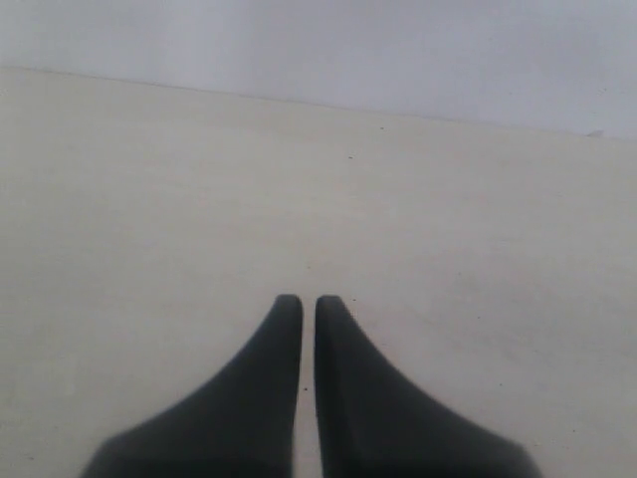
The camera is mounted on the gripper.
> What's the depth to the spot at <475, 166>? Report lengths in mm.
Somewhere near 567 mm.
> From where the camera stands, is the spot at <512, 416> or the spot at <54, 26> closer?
The spot at <512, 416>, it seems.
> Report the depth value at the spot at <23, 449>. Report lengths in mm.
The camera is 260 mm from the spot at <23, 449>.
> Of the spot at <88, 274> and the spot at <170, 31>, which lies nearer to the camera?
The spot at <88, 274> sits closer.
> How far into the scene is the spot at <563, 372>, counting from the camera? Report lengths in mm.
334 mm, roughly.
